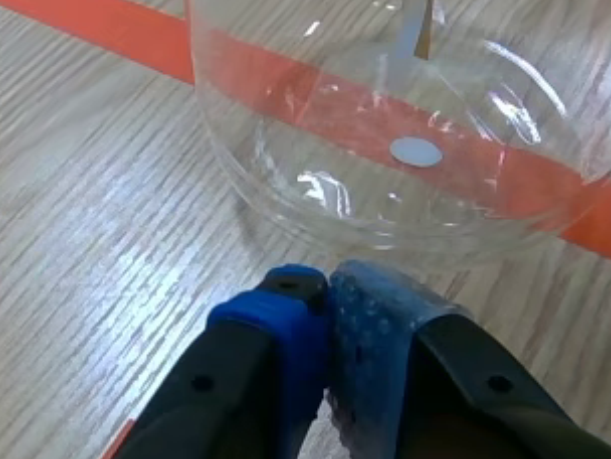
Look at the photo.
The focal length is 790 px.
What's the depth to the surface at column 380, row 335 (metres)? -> That's 0.131 metres.
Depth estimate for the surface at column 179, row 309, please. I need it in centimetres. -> It's 17.0 centimetres away.
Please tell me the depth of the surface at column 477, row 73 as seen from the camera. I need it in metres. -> 0.206 metres from the camera.
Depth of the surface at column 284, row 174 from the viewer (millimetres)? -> Depth: 190 millimetres.
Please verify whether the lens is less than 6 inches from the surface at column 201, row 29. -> no
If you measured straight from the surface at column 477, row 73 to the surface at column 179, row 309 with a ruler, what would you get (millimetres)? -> Around 97 millimetres.
